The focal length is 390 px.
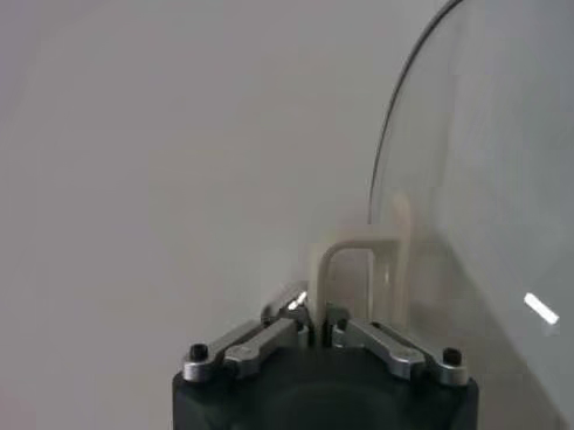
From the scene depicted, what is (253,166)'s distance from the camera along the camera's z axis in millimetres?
605

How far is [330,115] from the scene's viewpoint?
56.1cm

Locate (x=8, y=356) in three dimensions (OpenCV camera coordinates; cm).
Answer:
(-53.1, 27.1, 74.5)

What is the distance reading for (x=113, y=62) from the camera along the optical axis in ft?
1.727

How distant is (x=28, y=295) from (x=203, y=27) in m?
0.561

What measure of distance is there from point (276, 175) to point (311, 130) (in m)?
0.092

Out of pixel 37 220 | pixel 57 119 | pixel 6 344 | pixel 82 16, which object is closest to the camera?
pixel 82 16

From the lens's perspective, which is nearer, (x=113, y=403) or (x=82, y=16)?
(x=82, y=16)

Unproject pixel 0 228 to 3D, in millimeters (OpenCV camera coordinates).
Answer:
(-472, 22, 645)

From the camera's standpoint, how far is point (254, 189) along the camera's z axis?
62.5 cm

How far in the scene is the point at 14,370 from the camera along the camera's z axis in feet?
2.059

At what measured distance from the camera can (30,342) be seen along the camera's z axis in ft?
2.420

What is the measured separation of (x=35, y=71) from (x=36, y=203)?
0.698ft

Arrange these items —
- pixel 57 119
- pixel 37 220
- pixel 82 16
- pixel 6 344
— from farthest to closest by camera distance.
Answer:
pixel 6 344
pixel 37 220
pixel 57 119
pixel 82 16

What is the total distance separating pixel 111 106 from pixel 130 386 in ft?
1.516

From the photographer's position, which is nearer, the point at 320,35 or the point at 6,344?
the point at 320,35

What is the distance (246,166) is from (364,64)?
0.229 m

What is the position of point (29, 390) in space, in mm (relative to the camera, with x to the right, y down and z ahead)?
(-419, 287, 635)

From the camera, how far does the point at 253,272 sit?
2.314 ft

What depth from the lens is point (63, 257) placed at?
2.190ft

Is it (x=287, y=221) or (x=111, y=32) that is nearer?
(x=111, y=32)

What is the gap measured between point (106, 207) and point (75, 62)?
22.1 centimetres

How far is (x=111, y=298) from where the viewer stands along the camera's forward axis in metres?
0.692
